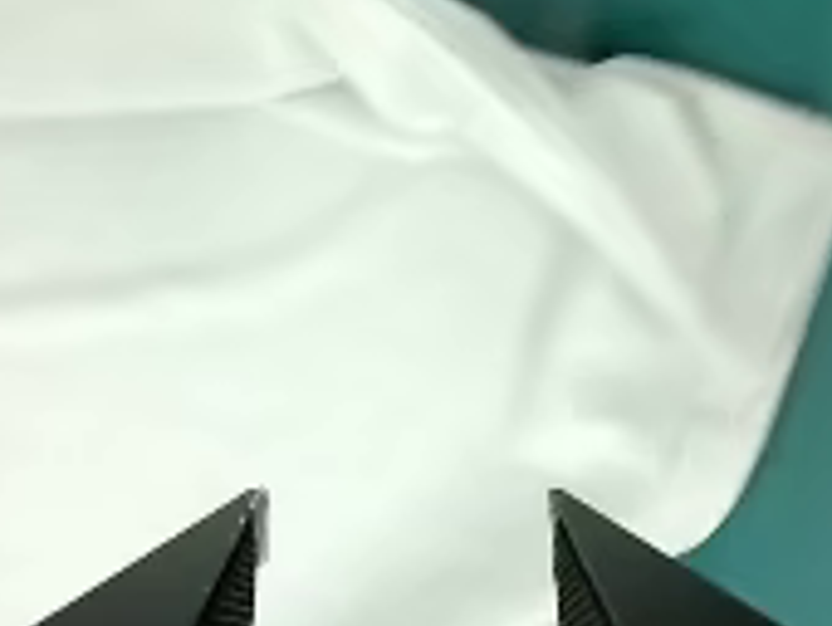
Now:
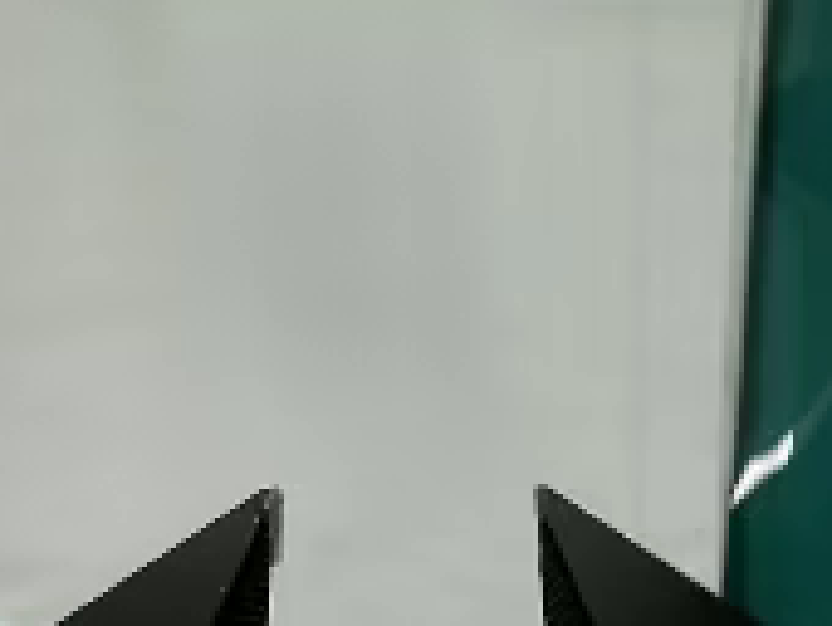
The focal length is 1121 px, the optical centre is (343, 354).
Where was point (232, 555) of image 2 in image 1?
on the gripper
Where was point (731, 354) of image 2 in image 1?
out of view
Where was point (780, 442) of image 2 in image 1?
out of view
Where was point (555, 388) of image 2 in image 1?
out of view
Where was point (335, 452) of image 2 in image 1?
out of view
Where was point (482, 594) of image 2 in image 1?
out of view
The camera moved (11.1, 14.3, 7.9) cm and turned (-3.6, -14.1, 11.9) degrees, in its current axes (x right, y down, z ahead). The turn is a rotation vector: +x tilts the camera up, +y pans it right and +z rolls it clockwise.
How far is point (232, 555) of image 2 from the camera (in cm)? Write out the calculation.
Match in image 1: it moves with the camera, so can't triangulate
Depth ≈ 14.0 cm
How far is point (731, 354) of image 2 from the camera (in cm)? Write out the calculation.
Match in image 1: out of view, so can't triangulate
Depth ≈ 29.0 cm
